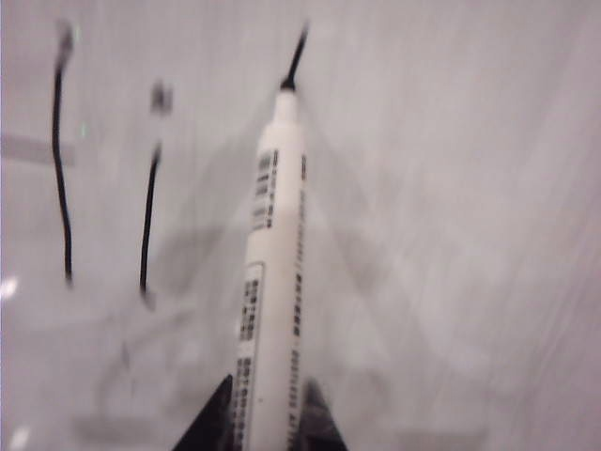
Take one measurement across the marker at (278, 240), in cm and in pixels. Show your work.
Real size ≈ 1.3 cm
Edges: (247, 239), (303, 242)
Size in the image = √((303 - 247)² + (242 - 239)²) = 56 px
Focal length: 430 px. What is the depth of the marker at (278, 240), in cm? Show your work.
Depth = focal length × real size / size in the image = 430 × 1.3 / 56 = 10.0 cm
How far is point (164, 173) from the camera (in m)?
0.15
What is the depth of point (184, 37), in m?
0.13
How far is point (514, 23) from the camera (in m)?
0.13
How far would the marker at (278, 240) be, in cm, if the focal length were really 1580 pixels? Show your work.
Depth = focal length × real size / size in the image = 1580 × 1.3 / 56 = 36.7 cm
